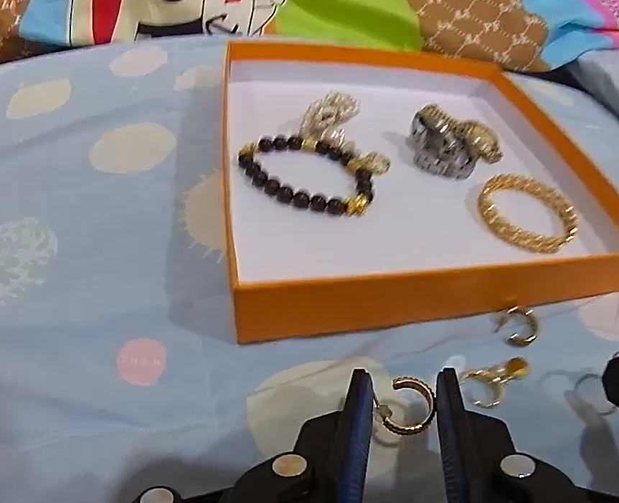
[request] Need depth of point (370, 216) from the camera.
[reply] around 21 centimeters
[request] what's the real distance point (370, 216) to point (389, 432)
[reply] around 11 centimeters
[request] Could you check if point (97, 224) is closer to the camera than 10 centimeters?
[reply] no
